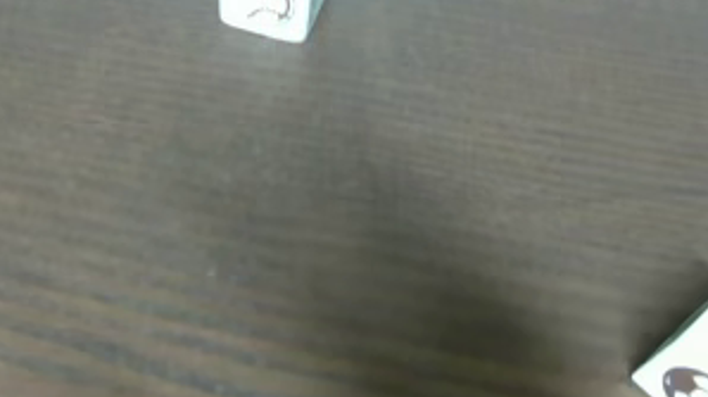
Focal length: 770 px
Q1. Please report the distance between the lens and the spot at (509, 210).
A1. About 0.225 m.

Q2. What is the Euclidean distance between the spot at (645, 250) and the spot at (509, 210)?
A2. Estimated: 0.038 m.

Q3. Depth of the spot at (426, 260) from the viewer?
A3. About 0.212 m from the camera.

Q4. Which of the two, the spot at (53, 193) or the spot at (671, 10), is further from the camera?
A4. The spot at (671, 10) is deeper.

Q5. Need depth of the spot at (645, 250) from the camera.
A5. Looks like 0.223 m.

